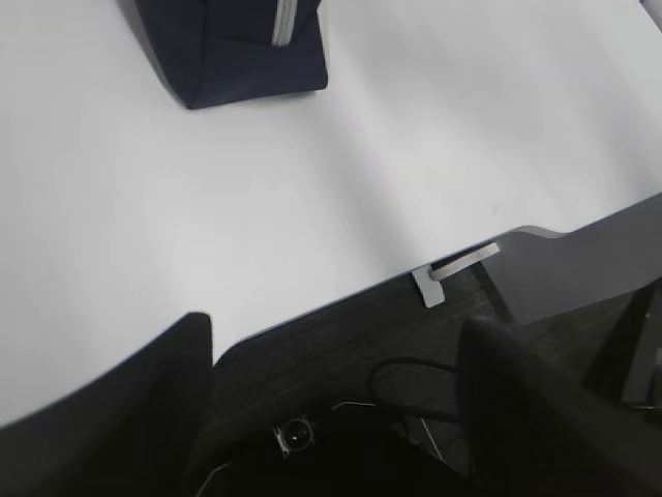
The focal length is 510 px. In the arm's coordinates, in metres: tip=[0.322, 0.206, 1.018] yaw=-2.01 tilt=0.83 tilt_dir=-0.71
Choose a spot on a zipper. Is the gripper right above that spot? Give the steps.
Zipper: at (281, 35)
Spot straight below the gripper: (225, 427)
Offset right in the image ~ 0.006 m
Offset up in the image ~ 0.274 m
Image right, in the arm's axes = (cos(yaw), sin(yaw)) = (cos(-2.01), sin(-2.01)) = (-0.425, -0.905)
Image up, in the arm's axes = (-sin(yaw), cos(yaw)) = (0.905, -0.425)
Move = offset right * image right + offset up * image up = 0.006 * (-0.425, -0.905) + 0.274 * (0.905, -0.425) = (0.245, -0.122) m
Target = tip + move = (0.322, 0.206) + (0.245, -0.122) = (0.567, 0.084) m
Length of the move = sqrt(0.245**2 + (-0.122)**2) = 0.274 m
Lined up (within 0.02 m)? 0.274 >= 0.02, so no
